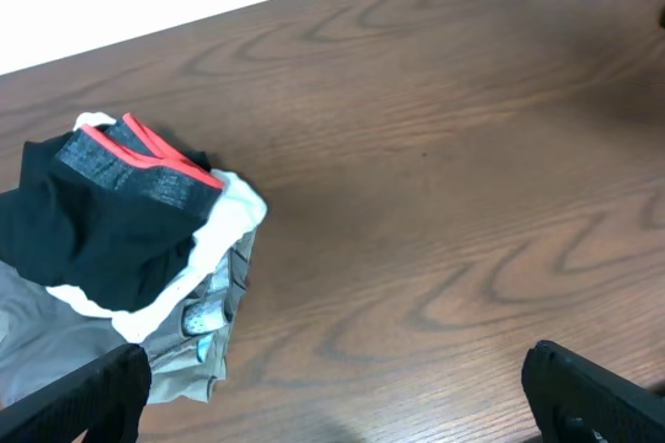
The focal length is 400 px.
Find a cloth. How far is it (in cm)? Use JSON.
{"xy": [62, 231], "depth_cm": 37.1}
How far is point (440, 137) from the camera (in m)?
0.571
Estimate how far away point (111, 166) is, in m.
0.418
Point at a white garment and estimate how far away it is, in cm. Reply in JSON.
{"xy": [238, 213], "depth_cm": 46.4}
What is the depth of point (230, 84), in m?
0.613
